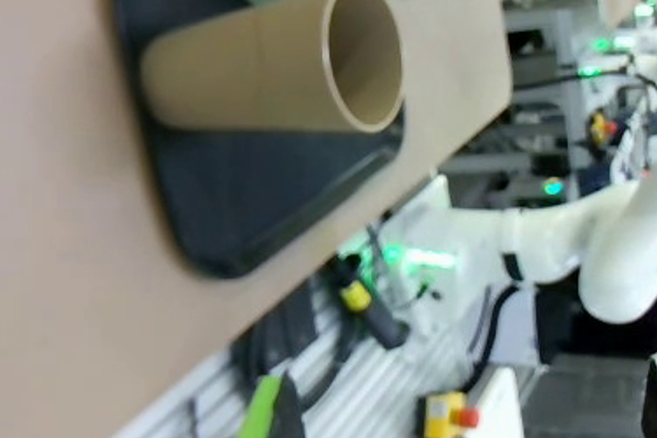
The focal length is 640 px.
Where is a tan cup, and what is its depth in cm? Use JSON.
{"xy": [309, 60], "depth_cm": 31.4}
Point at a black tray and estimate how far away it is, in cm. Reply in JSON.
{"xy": [242, 195], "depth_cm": 48.0}
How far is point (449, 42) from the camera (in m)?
0.84
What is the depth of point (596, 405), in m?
3.89
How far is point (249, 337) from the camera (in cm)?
67.4
